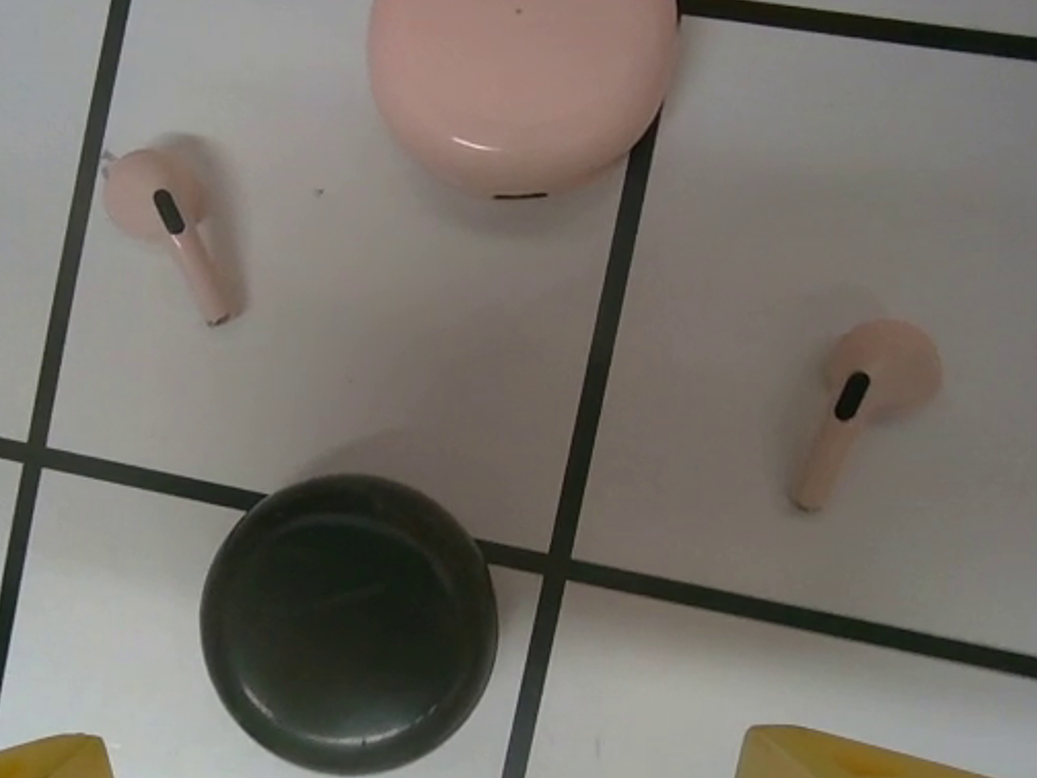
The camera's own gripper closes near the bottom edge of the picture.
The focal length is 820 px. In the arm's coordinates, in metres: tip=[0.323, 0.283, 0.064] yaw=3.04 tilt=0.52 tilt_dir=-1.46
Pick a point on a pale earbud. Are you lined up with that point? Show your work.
Pale earbud: pixel (883, 371)
Spot straight below the gripper: (447, 704)
Offset right in the image ≈ 0.070 m
Offset up in the image ≈ 0.051 m
Image right, in the arm's axes = (cos(yaw), sin(yaw)) = (cos(3.04), sin(3.04)) = (-0.995, 0.101)
Image up, in the arm's axes = (-sin(yaw), cos(yaw)) = (-0.101, -0.995)
Move = offset right × image right + offset up × image up = 0.070 × (-0.995, 0.101) + 0.051 × (-0.101, -0.995) = (-0.075, -0.044) m
Goal = tip + move = (0.323, 0.283) + (-0.075, -0.044) = (0.248, 0.239) m
Length of the move = √((-0.075)² + (-0.044)²) = 0.087 m
Lined up (within 0.02 m)? 0.087 ≥ 0.02, so no
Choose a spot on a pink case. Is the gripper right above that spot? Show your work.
Pink case: pixel (517, 79)
Spot straight below the gripper: (447, 704)
Offset right in the image ≈ 0.013 m
Offset up in the image ≈ 0.097 m
Image right, in the arm's axes = (cos(yaw), sin(yaw)) = (cos(3.04), sin(3.04)) = (-0.995, 0.101)
Image up, in the arm's axes = (-sin(yaw), cos(yaw)) = (-0.101, -0.995)
Move = offset right × image right + offset up × image up = 0.013 × (-0.995, 0.101) + 0.097 × (-0.101, -0.995) = (-0.023, -0.095) m
Goal = tip + move = (0.323, 0.283) + (-0.023, -0.095) = (0.300, 0.188) m
Length of the move = √((-0.023)² + (-0.095)²) = 0.098 m
Lined up (within 0.02 m)? 0.098 ≥ 0.02, so no
